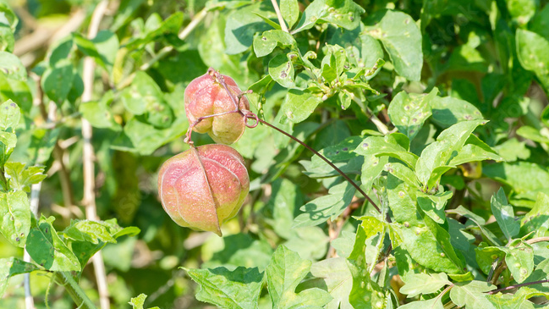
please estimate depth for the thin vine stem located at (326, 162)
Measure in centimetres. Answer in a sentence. The distance between the camera and the thin vine stem located at (326, 162) comes out to 29.0 cm.
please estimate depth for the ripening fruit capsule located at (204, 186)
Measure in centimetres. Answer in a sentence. The distance between the camera and the ripening fruit capsule located at (204, 186) comes out to 27.5 cm.
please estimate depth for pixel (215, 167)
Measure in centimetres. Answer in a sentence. The distance between the camera and pixel (215, 167) comes out to 27.7 cm.
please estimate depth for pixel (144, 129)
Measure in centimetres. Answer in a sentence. The distance between the camera and pixel (144, 129) comes out to 36.2 cm.
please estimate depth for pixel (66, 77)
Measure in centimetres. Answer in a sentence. The distance between the camera and pixel (66, 77) comes out to 37.0 cm.
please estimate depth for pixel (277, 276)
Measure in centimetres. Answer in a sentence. The distance between the camera and pixel (277, 276) comes out to 27.4 cm.
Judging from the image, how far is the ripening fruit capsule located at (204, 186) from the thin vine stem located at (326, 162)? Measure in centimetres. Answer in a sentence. The distance of the ripening fruit capsule located at (204, 186) from the thin vine stem located at (326, 162) is about 4.4 cm.
